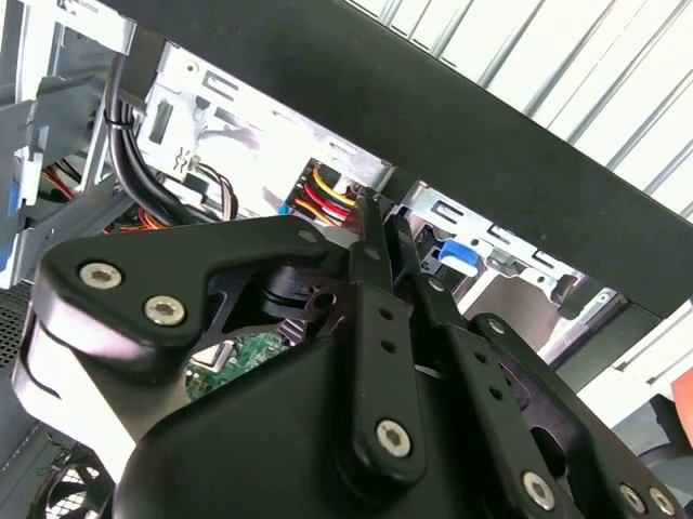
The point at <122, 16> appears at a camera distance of 13.0 centimetres.
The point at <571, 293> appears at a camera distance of 17.7 centimetres.
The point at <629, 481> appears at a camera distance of 8.2 centimetres.
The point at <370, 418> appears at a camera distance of 6.5 centimetres.
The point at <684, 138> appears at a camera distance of 31.2 centimetres.
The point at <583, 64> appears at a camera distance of 29.0 centimetres.
